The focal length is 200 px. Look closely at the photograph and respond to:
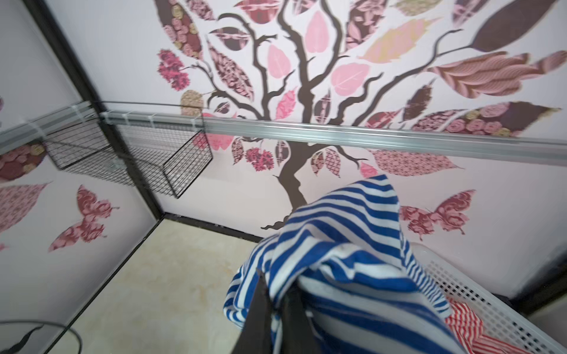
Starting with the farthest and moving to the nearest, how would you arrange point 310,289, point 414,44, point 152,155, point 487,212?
1. point 152,155
2. point 487,212
3. point 414,44
4. point 310,289

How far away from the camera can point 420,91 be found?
353mm

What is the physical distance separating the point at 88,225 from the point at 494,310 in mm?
1084

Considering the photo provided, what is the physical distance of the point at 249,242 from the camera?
70.5 centimetres

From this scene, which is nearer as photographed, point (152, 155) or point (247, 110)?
point (247, 110)

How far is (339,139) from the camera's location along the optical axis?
1.371 ft

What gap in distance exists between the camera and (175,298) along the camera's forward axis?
58.0 cm

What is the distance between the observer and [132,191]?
737 mm

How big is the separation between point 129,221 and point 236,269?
44.5cm

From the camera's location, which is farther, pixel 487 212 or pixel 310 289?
pixel 487 212

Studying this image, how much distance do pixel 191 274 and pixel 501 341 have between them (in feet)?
2.56

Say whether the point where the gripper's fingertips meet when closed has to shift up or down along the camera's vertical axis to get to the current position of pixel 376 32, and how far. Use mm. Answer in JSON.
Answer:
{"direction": "up", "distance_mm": 258}

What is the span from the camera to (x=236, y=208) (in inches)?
28.09

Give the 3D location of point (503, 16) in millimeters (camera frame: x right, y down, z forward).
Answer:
(316, -197, 275)

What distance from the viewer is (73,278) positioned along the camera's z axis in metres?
0.59

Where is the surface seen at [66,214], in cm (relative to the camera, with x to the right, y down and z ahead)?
(-58.7, 12.1, 55.8)

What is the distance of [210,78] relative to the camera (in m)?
0.45

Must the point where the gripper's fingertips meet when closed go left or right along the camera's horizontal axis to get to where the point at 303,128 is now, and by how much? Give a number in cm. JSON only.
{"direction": "right", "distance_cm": 6.1}

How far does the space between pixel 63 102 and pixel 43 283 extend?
457mm

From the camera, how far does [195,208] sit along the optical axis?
0.78m

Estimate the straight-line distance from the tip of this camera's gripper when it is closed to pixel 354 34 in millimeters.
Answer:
376

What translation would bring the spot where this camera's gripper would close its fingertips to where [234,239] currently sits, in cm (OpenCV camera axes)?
(-14.9, 19.0, 62.3)

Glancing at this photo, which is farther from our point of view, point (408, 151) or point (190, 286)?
point (190, 286)

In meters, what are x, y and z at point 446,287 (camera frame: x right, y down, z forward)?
(0.434, 0.281, 0.502)

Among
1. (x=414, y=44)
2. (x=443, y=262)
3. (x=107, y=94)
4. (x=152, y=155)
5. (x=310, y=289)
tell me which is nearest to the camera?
(x=310, y=289)

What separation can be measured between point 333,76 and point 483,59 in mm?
224

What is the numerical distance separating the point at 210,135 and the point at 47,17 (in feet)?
1.41
